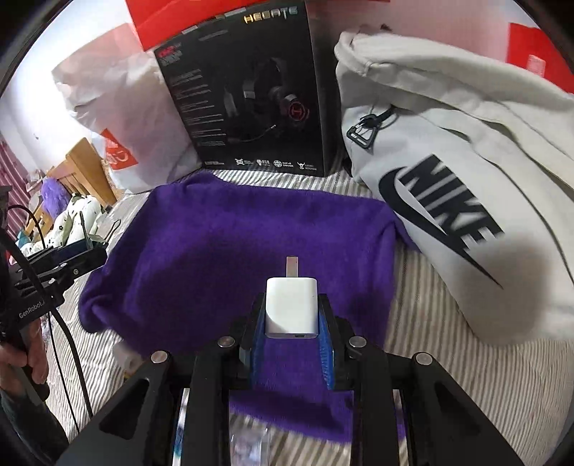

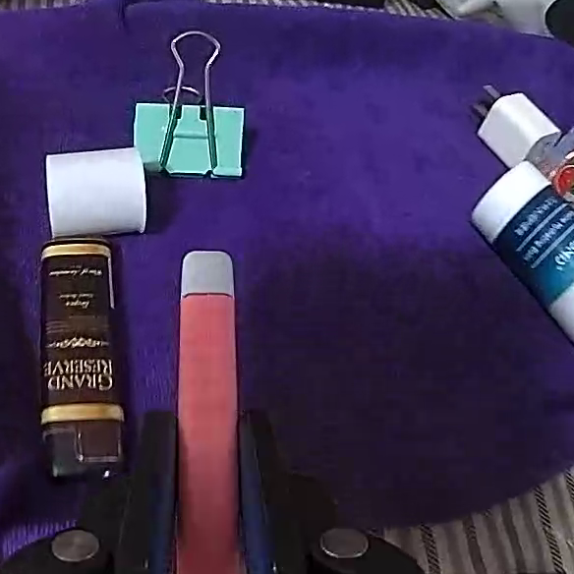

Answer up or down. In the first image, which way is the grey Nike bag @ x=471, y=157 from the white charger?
Up

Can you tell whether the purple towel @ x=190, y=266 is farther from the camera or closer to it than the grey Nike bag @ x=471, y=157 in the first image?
Farther

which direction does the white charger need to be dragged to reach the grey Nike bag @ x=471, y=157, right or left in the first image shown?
Right

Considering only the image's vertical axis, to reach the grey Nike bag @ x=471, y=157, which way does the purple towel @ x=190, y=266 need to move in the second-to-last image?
Up

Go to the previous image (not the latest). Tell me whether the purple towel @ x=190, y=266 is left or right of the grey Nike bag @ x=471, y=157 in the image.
Left

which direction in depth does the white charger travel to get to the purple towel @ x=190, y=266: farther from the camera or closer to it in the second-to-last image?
Farther

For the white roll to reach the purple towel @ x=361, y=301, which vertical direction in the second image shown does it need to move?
Down

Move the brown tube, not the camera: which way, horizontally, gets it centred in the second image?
Right

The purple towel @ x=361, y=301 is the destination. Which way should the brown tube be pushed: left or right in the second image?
Right

